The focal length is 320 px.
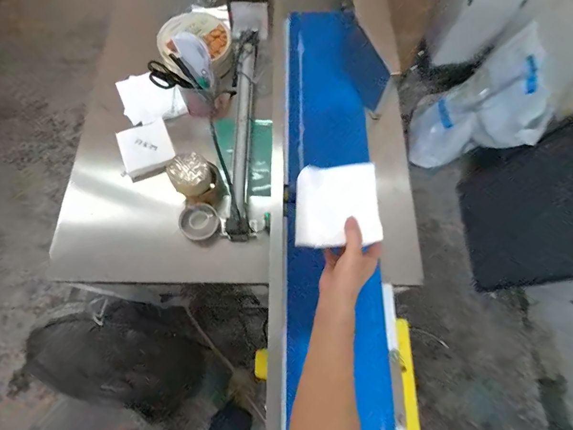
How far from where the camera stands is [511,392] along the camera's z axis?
122.3 cm

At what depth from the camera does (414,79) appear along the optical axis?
5.667 feet

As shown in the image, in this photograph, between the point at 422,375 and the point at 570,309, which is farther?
the point at 422,375

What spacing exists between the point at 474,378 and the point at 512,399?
13.7 centimetres

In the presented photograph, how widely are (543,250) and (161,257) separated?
1.73 meters

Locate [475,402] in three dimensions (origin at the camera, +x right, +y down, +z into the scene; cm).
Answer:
(76.5, 75.8, 130.3)

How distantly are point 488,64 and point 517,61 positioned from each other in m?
0.10

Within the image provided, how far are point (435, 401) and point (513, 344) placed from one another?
1.339ft

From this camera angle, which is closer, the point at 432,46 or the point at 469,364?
the point at 469,364

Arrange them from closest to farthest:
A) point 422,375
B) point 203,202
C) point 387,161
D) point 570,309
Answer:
1. point 203,202
2. point 387,161
3. point 570,309
4. point 422,375

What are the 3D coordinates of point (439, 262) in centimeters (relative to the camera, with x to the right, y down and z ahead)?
(72.6, 22.6, 153.4)

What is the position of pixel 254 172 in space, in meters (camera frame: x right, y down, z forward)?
(-0.072, -0.096, 0.726)

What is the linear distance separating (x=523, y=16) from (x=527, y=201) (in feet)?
2.59

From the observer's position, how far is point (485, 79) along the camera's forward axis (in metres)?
1.32

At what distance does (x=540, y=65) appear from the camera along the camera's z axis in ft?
3.89

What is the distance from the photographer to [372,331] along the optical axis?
66.8cm

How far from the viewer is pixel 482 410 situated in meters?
1.29

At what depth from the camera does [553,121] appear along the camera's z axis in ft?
3.88

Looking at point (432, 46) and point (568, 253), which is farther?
point (432, 46)

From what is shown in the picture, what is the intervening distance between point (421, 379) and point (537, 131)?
1.13 metres

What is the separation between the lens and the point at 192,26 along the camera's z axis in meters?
0.84

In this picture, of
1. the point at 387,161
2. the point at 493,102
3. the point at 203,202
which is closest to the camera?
the point at 203,202

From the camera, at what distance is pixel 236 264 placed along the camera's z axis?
173.7 centimetres
